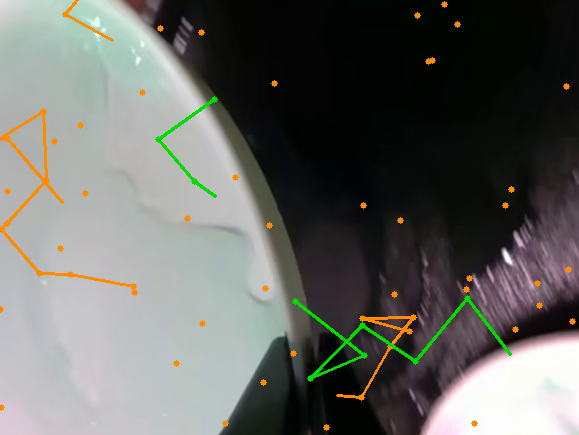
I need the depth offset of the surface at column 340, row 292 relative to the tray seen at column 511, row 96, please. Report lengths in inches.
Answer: About 3.0 inches
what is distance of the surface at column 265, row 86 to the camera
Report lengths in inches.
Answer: About 9.1 inches
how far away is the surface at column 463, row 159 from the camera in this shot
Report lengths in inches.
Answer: About 7.1 inches
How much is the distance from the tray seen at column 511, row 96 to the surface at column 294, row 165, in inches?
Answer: About 4.0 inches
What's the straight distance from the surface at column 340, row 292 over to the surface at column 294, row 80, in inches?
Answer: About 3.8 inches
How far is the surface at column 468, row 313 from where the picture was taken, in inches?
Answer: About 7.7 inches
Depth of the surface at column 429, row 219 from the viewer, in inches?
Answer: About 7.7 inches
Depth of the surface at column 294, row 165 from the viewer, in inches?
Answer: About 9.2 inches
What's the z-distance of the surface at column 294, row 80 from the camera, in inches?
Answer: About 8.7 inches
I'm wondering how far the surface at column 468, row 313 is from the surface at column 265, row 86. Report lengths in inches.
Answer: About 5.1 inches
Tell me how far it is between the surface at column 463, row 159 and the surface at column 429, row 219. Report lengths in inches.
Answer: About 1.1 inches
